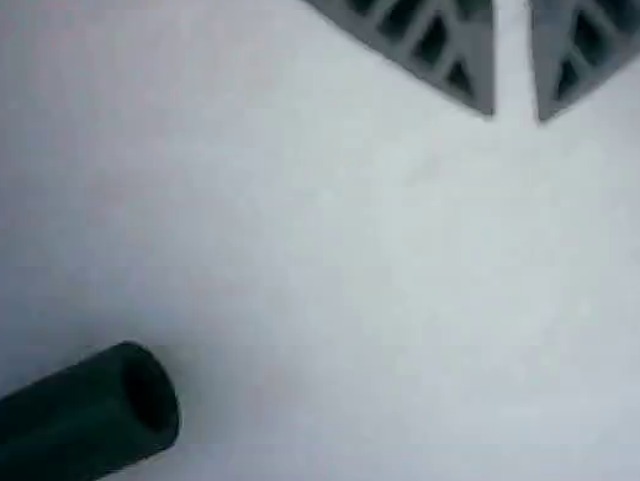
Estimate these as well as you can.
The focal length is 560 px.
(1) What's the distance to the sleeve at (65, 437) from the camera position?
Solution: ~14.7 centimetres
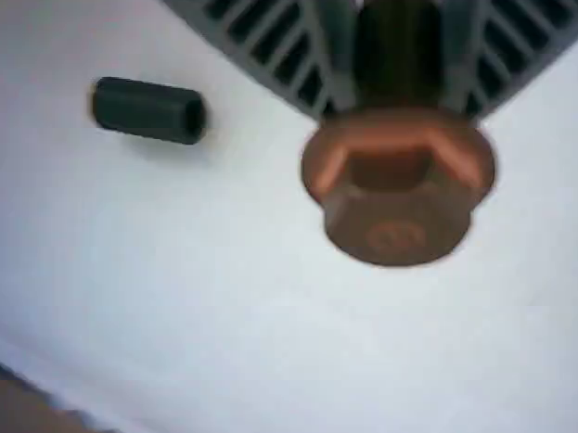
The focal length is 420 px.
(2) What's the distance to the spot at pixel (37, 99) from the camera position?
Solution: ~26.1 centimetres
